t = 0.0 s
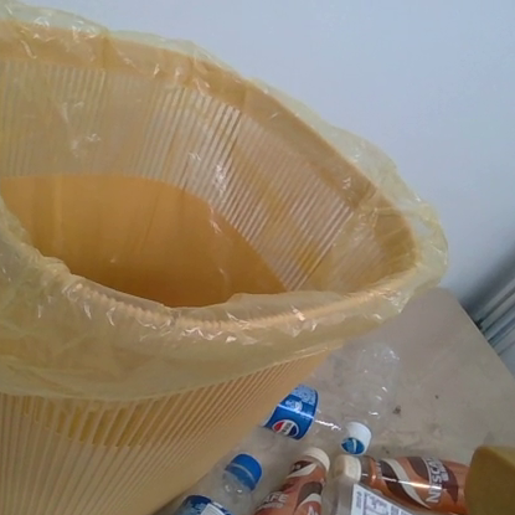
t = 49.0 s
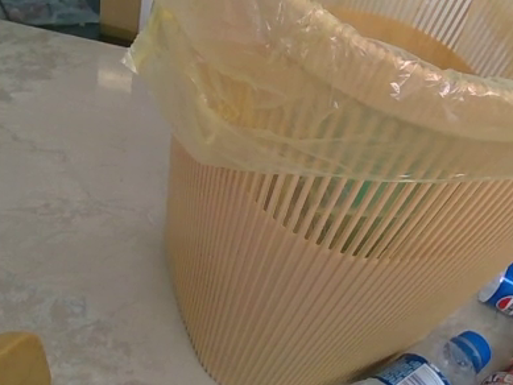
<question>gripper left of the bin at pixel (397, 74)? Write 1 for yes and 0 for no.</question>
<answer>1</answer>
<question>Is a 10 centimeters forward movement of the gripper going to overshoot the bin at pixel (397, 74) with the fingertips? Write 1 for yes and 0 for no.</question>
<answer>1</answer>
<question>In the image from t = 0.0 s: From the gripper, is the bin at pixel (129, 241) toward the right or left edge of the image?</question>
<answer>left</answer>
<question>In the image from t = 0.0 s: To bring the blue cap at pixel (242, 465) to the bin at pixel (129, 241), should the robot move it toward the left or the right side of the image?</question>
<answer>left</answer>
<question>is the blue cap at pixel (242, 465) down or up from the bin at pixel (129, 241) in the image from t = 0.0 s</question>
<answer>down</answer>
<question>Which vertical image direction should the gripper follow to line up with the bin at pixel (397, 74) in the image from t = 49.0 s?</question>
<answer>up</answer>
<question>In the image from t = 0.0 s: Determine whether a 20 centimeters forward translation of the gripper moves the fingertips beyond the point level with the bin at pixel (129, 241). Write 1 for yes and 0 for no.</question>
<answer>0</answer>
